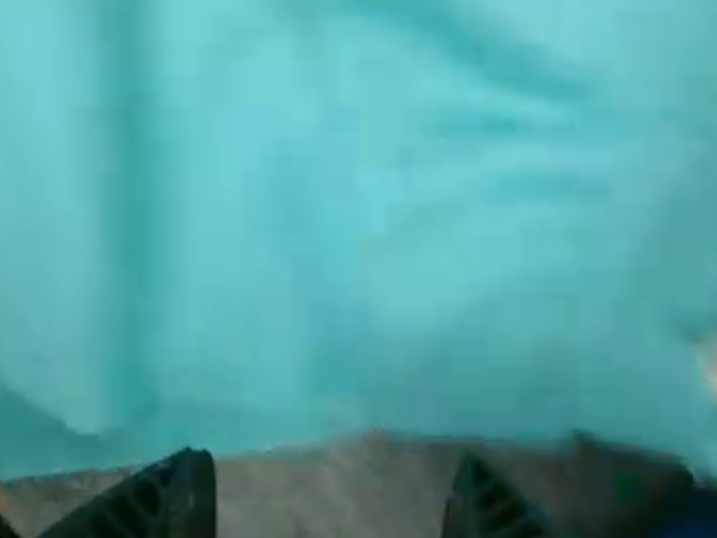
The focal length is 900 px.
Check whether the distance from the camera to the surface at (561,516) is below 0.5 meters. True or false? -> true
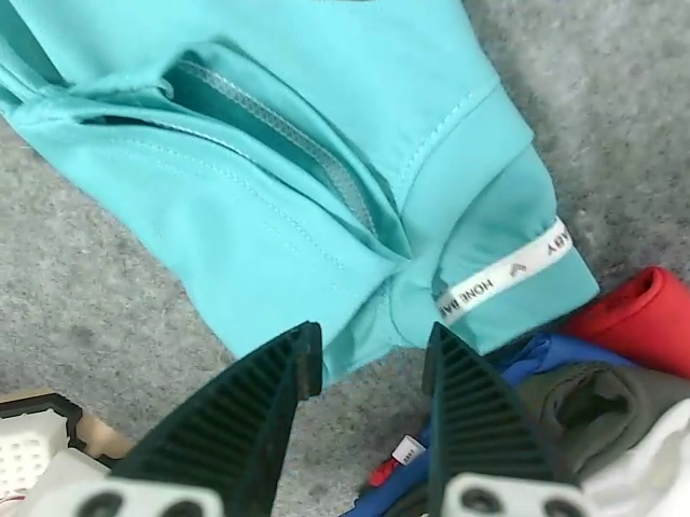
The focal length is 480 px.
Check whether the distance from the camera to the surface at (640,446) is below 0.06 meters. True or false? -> false
